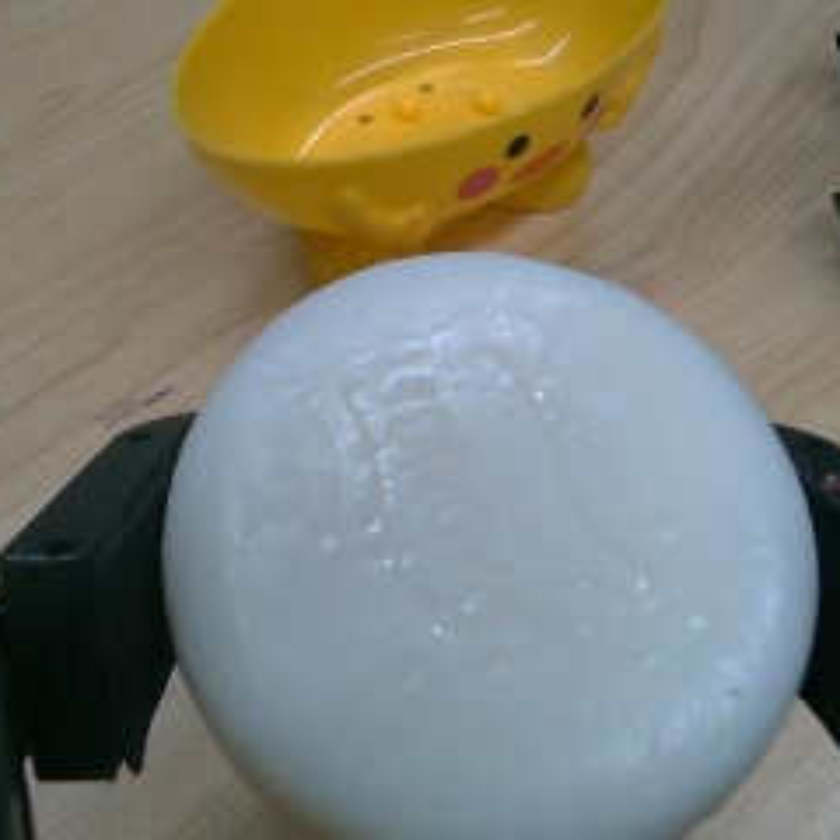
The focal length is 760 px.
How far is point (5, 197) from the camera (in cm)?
21.3
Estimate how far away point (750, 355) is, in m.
0.188
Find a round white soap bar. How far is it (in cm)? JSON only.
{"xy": [488, 554], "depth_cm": 6.8}
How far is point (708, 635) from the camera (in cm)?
6.6
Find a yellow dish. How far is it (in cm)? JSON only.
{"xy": [379, 113], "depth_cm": 19.3}
